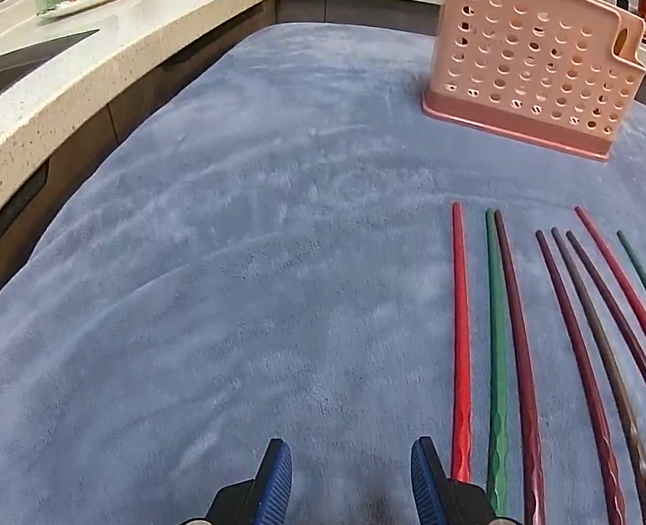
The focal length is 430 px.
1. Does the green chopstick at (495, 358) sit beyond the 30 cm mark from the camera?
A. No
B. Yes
A
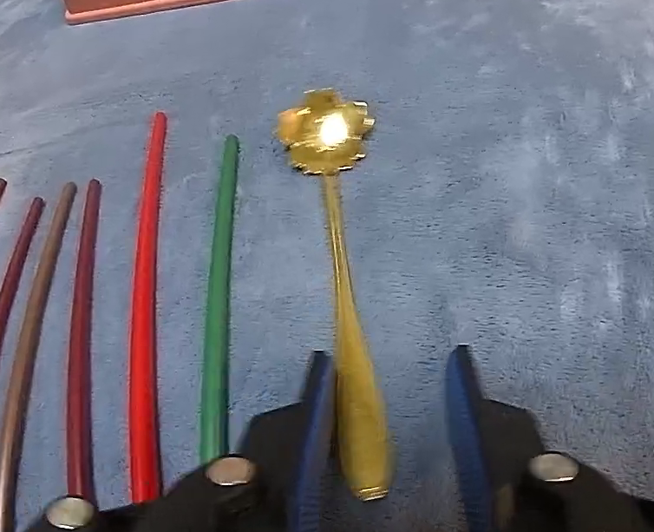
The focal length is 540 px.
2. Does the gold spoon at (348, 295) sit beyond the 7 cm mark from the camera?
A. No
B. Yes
B
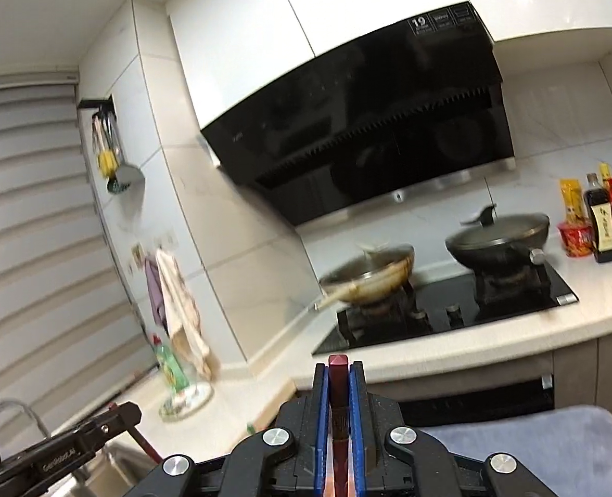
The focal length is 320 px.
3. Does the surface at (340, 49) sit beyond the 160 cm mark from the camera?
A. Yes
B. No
B
